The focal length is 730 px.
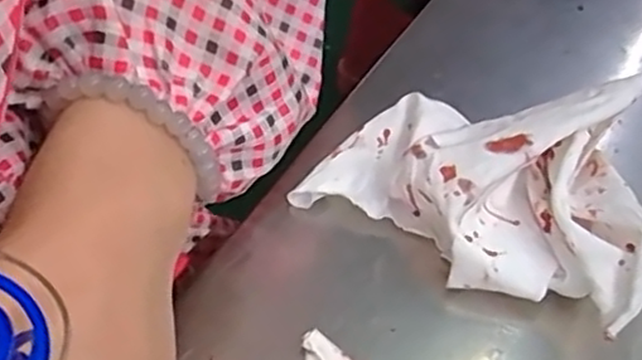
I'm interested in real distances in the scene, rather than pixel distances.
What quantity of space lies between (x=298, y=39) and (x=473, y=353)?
15.3cm

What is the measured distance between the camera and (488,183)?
270mm

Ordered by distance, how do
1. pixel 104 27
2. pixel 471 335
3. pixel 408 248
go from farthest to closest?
pixel 408 248 > pixel 471 335 > pixel 104 27

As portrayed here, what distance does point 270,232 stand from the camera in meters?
0.325

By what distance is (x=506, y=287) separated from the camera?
26.7cm

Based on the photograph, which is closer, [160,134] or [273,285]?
[160,134]

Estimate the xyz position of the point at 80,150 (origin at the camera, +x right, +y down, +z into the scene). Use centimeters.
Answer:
(-7.3, -0.9, 23.2)

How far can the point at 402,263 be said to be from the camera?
0.301 meters

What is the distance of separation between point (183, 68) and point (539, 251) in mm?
148

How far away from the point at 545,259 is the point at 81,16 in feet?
0.605

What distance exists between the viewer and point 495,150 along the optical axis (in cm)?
27.7

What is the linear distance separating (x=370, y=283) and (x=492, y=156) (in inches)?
2.76

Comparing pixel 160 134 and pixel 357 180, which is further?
pixel 357 180

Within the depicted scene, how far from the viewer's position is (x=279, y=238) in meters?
0.327

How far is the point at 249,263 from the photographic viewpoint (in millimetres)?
332

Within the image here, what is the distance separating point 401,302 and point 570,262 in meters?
0.067

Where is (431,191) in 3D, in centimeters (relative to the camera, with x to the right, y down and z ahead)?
(4.2, 0.5, 27.5)

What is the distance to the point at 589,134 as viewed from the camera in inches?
11.22

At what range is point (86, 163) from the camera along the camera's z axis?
23.0 centimetres

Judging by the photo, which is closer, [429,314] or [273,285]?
[429,314]

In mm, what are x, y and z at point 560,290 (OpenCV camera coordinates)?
(90, 42, 267)

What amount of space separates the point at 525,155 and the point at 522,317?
0.063 meters

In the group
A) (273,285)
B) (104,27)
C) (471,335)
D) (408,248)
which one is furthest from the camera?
(273,285)
